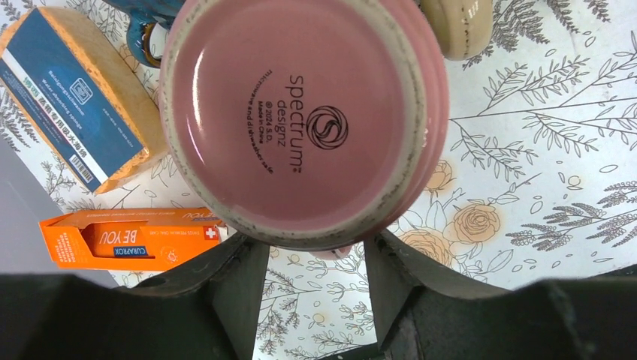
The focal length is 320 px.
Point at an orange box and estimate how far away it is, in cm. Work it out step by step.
Location: (122, 239)
Endpoints: (132, 209), (133, 270)
Size in pixels = √((133 - 132)² + (270 - 209)²) = 61 px
Physical size ≈ 4.8 cm
Depth = focal length × physical size / size in pixels = 320 × 4.8 / 61 = 25.2 cm
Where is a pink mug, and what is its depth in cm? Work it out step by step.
Location: (303, 99)
Endpoints: (164, 129), (445, 129)
Size in pixels = 445 - 164 = 281 px
Physical size ≈ 7.9 cm
Depth = focal length × physical size / size in pixels = 320 × 7.9 / 281 = 9.0 cm
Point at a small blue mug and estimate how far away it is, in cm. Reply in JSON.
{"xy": [146, 18], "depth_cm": 16.4}
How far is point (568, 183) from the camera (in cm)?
18.1
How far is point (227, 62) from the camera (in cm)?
8.5
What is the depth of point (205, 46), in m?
0.09
